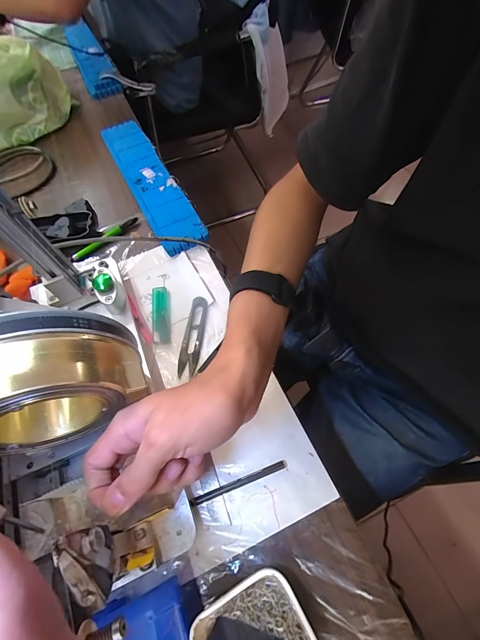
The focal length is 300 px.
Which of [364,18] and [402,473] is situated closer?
[402,473]

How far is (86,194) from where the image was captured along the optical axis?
1.730ft

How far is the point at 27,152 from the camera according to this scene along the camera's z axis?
1.940 ft

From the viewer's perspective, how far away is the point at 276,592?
0.796ft

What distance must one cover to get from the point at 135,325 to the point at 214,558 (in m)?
0.25

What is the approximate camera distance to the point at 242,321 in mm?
234

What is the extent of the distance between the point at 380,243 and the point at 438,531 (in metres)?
0.90

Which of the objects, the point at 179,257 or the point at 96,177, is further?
the point at 96,177

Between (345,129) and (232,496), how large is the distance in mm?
356

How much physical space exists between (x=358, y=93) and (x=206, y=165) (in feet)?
4.59

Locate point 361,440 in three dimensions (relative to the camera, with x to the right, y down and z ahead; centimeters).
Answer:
(16.2, 16.0, 40.5)

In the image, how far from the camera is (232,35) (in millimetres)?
814

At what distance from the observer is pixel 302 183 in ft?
1.05

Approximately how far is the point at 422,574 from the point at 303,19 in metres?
1.92

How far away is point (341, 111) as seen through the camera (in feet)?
0.91

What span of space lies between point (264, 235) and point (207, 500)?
25.5cm

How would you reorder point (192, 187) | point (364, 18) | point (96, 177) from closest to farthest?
1. point (96, 177)
2. point (364, 18)
3. point (192, 187)

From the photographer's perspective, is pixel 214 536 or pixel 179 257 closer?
pixel 214 536

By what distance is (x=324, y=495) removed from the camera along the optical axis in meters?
0.28

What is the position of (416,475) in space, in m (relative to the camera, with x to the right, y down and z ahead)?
(0.245, 0.216, 0.423)

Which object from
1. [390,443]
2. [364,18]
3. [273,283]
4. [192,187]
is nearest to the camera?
[273,283]

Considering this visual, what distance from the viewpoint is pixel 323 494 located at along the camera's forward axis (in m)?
0.28

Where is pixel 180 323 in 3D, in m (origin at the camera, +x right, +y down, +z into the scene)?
(-0.075, 0.004, 0.385)
